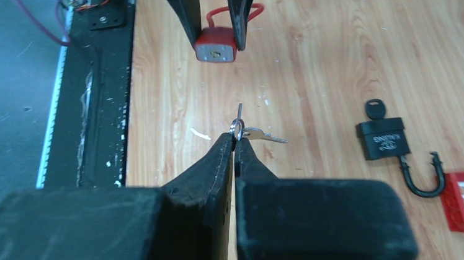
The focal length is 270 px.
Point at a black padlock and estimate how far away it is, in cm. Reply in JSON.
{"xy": [380, 131], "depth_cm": 33.1}
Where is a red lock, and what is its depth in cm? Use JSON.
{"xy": [216, 46], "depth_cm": 21.1}
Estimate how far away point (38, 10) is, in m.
0.509
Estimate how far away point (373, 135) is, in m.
0.332
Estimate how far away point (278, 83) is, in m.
0.400
